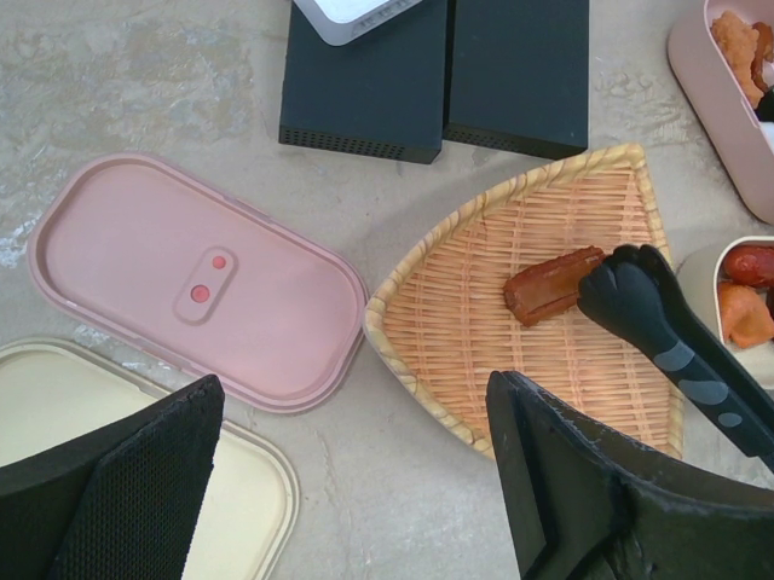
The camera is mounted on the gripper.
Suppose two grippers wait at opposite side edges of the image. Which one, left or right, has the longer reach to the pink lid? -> Right
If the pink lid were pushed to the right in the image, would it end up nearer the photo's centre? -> Yes
